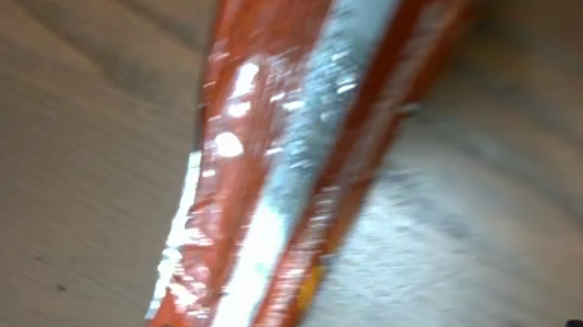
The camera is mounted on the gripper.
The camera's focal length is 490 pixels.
Operator: What's the camera's distance to point (3,209)? Roughly is fine.
Robot: 19 cm
Operator: How far into the scene is point (564,109), counting from the camera? Roughly is fine.
Robot: 9 cm
Operator: Next, the distance between point (135,65) and point (82,300). Roughly is fine.
Robot: 10 cm
Operator: Which is farther from the spot the photo was taken from, point (135,65) or point (82,300)?
Robot: point (82,300)
Operator: Say the depth of point (15,230). Roughly is fine.
Robot: 19 cm
Operator: i need the depth for point (197,70)
Roughly is fine.
Robot: 13 cm
Operator: Compute the norm of the vector from point (15,230) to point (564,109). Roughly is fine.
Robot: 19 cm
